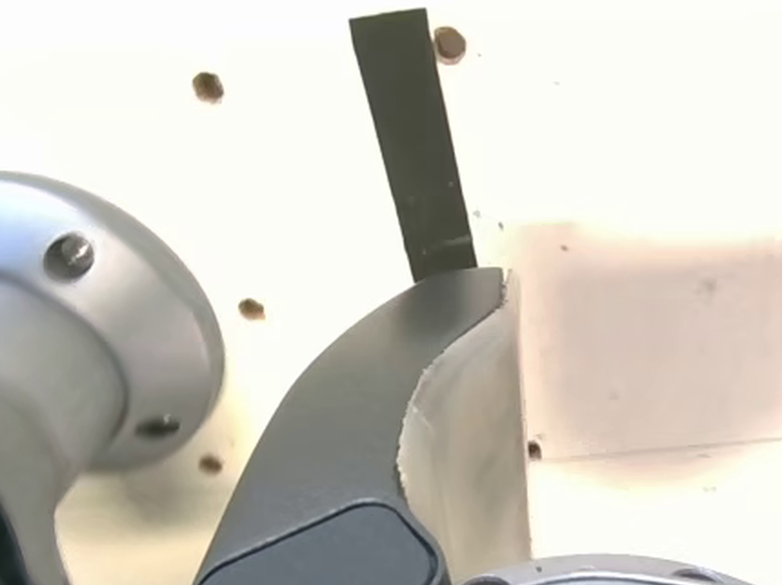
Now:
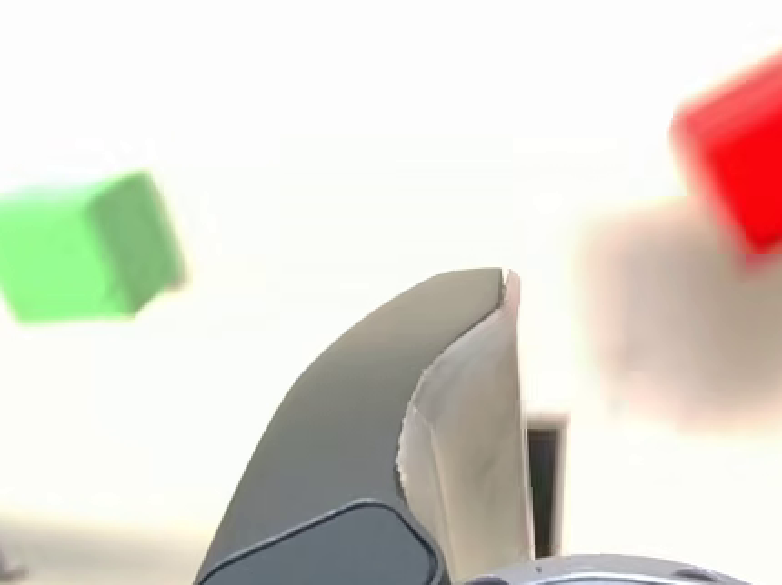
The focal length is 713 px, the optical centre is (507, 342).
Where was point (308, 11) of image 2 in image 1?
out of view
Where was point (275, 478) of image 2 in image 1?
on the gripper
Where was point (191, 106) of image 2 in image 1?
out of view
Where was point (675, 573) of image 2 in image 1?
on the gripper
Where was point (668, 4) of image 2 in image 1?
out of view
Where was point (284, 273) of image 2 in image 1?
out of view
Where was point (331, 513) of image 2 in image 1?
on the gripper
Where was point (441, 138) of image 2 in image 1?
out of view
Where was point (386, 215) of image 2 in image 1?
out of view
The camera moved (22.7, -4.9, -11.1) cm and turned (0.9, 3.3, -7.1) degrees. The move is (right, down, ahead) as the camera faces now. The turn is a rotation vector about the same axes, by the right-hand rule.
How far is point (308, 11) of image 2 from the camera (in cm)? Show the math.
In image 1: out of view, so can't triangulate
Estimated depth ~ 20.4 cm
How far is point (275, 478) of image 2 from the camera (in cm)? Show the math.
In image 1: it moves with the camera, so can't triangulate
Estimated depth ~ 7.7 cm
